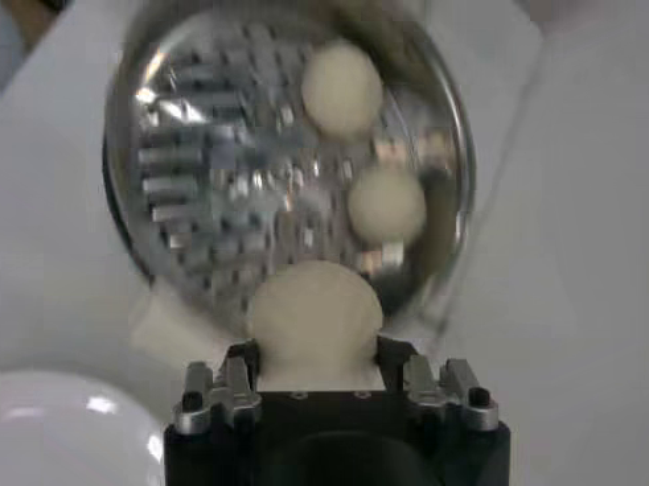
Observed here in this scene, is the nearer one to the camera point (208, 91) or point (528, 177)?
point (208, 91)

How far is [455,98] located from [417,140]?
5.1 centimetres

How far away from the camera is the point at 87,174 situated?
442 mm

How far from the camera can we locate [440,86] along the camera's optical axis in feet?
1.280

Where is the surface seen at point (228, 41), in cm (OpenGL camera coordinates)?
(-8.3, 17.3, -37.2)

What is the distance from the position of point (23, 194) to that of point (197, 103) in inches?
8.40

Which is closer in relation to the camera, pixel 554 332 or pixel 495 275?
pixel 554 332

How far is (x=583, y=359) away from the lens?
0.449 m

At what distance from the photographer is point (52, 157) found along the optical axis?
0.428 metres

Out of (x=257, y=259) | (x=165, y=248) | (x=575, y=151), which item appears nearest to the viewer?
(x=165, y=248)

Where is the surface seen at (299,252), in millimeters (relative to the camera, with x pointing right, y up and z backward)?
(-23, -9, -384)

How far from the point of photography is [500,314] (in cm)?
57.8

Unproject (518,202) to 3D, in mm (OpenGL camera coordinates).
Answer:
(283, 58, -651)

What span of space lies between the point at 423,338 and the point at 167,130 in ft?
1.428

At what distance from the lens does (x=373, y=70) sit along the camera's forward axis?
0.393 m

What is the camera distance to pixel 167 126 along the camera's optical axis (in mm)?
341

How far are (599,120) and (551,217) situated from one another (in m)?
0.146

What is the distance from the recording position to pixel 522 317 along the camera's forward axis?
543 millimetres

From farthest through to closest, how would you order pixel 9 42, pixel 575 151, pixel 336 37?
pixel 9 42 → pixel 575 151 → pixel 336 37

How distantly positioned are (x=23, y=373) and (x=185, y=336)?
0.215 meters

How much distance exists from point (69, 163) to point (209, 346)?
11.08 inches

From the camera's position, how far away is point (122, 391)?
0.414 m

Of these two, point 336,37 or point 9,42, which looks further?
point 9,42
